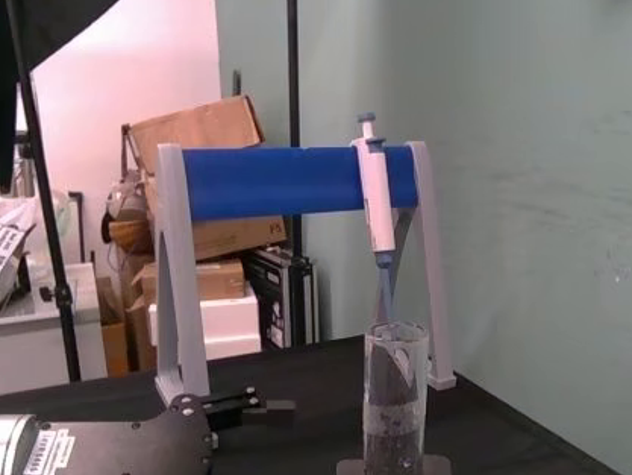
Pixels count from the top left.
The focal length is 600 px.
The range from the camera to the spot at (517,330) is 40.1 inches.
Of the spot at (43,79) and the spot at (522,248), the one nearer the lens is the spot at (522,248).
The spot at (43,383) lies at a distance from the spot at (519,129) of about 39.2 inches.
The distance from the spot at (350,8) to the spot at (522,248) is 31.1 inches.
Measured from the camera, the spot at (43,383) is 46.1 inches away.
